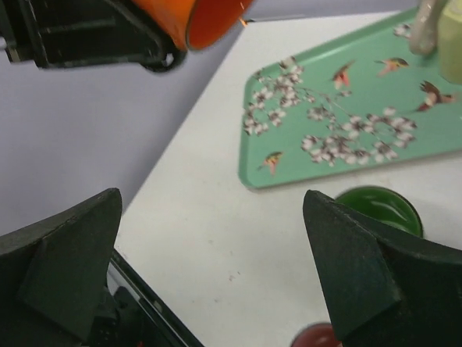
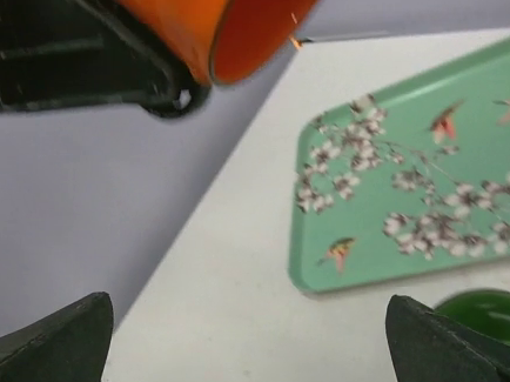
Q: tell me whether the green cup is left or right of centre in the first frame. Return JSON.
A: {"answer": "right"}
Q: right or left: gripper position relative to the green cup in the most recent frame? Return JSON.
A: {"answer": "left"}
